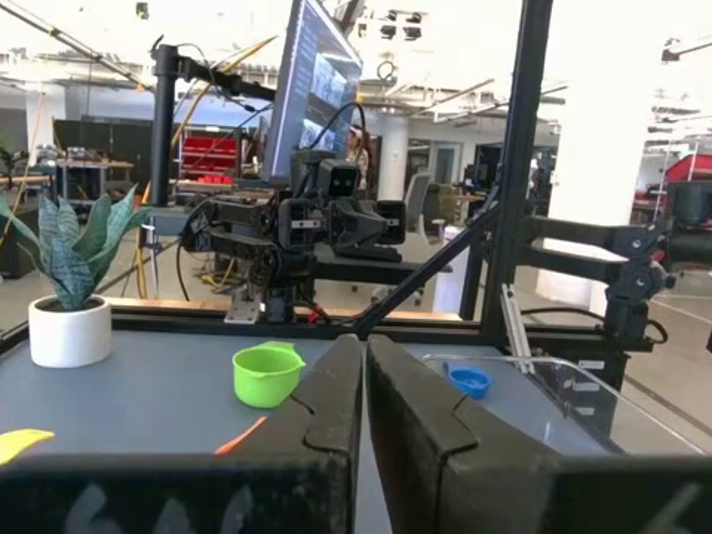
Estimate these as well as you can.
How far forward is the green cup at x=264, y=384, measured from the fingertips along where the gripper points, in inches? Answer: Roughly 14.0 in
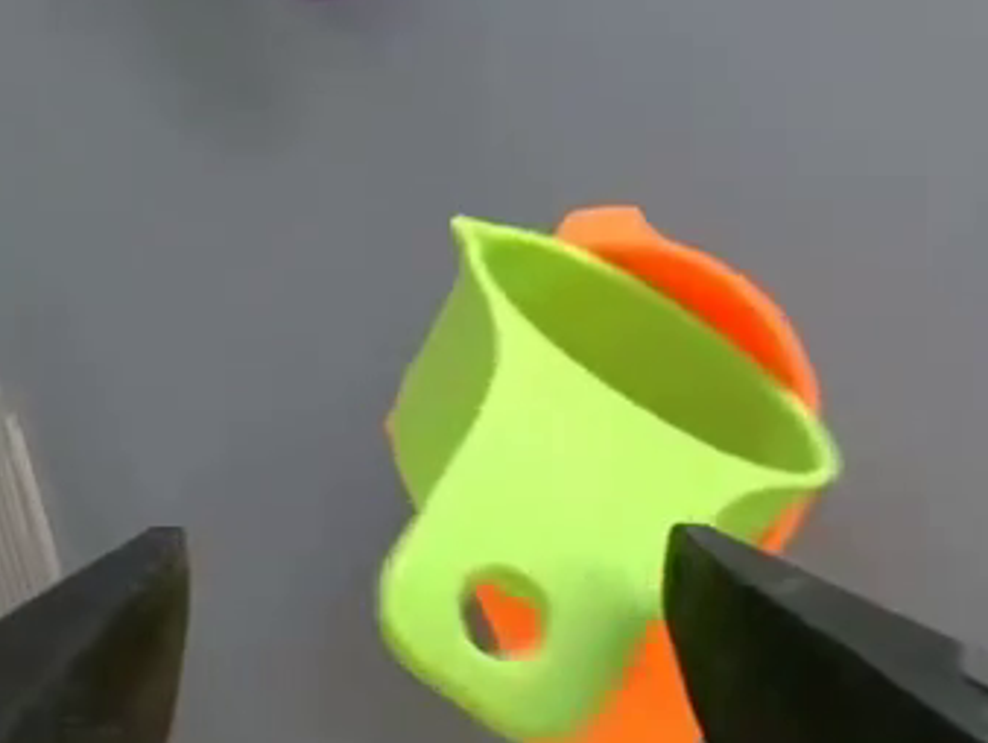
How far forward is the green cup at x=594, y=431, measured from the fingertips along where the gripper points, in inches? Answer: Roughly 0.8 in
